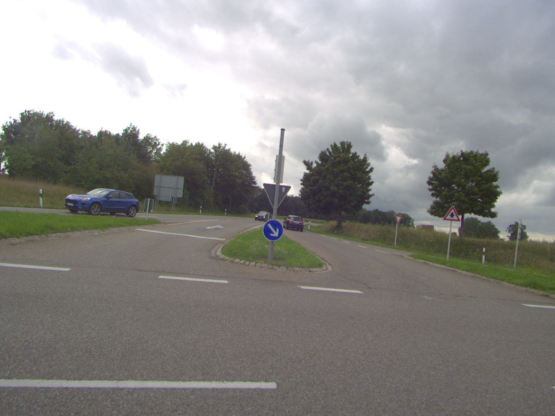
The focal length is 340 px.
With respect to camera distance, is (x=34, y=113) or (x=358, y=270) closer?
(x=358, y=270)

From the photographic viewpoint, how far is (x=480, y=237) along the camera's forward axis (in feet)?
96.4

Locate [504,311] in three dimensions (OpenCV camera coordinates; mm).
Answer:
(4951, 2175, 7372)

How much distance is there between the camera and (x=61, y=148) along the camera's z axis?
45.4m

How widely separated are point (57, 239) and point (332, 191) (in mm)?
32910

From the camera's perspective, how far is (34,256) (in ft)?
23.4

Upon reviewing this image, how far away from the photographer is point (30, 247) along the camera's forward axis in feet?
26.4

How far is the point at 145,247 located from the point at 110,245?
3.12 feet

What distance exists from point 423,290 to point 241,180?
56045 mm

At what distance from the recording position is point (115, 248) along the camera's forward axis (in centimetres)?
953

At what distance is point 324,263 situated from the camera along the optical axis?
33.8 feet

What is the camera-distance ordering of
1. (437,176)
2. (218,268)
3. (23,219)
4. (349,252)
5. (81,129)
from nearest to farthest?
(218,268) < (23,219) < (349,252) < (437,176) < (81,129)

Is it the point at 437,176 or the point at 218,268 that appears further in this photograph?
the point at 437,176

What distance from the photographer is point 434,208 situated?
31.3 m

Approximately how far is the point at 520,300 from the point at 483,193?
21534 mm

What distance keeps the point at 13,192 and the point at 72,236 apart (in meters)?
19.5

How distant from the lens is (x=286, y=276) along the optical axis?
8.15 meters

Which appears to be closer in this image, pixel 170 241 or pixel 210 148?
pixel 170 241

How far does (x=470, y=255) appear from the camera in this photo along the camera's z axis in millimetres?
27560

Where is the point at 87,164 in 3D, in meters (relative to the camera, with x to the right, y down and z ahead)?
(-19.16, -4.23, 34.83)

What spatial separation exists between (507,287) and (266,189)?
8.63 metres

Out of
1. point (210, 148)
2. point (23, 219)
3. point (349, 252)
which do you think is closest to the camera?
point (23, 219)

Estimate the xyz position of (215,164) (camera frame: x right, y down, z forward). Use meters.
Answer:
(-11.47, -7.75, 63.41)
